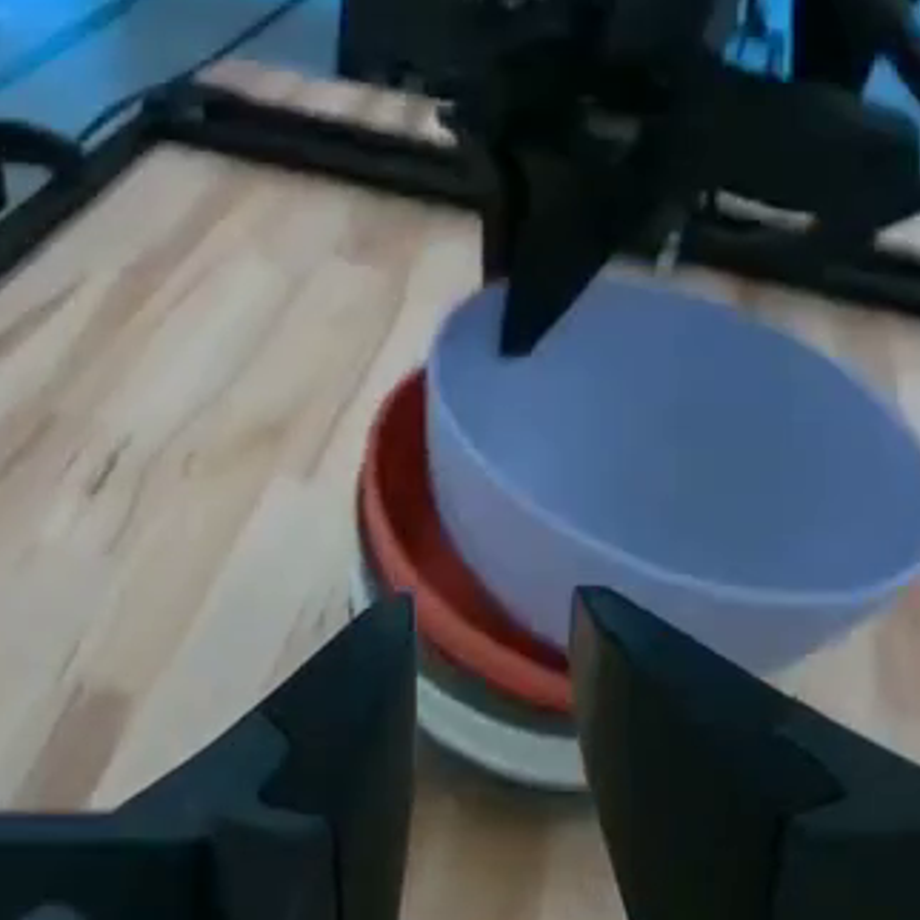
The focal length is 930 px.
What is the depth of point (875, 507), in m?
0.267
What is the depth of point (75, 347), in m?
0.549
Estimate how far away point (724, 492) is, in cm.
30.6
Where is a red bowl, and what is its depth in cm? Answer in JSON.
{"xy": [472, 632], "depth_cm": 25.5}
